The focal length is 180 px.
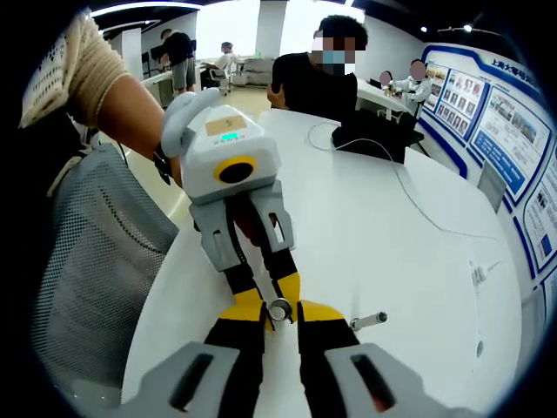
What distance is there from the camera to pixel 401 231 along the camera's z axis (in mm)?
280

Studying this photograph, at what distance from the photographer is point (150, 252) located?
0.735ft

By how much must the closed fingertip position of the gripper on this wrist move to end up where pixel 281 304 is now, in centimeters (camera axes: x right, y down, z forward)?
(-0.4, 0.8, 0.6)

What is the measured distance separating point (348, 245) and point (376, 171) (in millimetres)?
236

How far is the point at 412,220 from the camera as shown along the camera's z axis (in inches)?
11.79

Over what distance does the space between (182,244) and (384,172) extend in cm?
44.5

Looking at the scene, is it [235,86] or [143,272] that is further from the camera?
[235,86]

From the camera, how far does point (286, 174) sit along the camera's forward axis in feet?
1.105

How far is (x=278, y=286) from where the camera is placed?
5.77 inches

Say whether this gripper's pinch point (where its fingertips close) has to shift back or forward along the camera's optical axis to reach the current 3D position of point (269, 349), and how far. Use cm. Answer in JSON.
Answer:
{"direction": "forward", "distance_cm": 3.1}

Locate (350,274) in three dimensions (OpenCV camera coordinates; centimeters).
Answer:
(9.1, 7.9, 22.3)

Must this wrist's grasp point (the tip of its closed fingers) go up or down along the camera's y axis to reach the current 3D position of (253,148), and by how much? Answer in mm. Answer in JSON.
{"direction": "up", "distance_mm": 102}

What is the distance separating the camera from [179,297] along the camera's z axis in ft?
0.584

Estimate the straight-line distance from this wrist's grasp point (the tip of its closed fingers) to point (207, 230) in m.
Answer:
0.083

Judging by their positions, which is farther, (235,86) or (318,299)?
(235,86)

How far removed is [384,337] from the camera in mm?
166

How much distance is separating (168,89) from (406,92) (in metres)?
3.781

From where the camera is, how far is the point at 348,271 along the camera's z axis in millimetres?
225

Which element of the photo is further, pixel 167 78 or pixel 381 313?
pixel 167 78

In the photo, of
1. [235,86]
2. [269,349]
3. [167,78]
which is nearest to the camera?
[269,349]

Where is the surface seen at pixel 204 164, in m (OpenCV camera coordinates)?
(-0.046, -0.031, 0.101)

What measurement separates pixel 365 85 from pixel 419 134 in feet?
7.644

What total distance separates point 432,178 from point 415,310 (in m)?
0.455

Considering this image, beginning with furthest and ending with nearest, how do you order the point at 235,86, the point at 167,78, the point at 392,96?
the point at 235,86
the point at 167,78
the point at 392,96

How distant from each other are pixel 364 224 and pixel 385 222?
50 millimetres

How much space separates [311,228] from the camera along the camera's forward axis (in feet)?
0.867

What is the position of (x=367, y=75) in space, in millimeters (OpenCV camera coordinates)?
(1793, -2920, 2696)
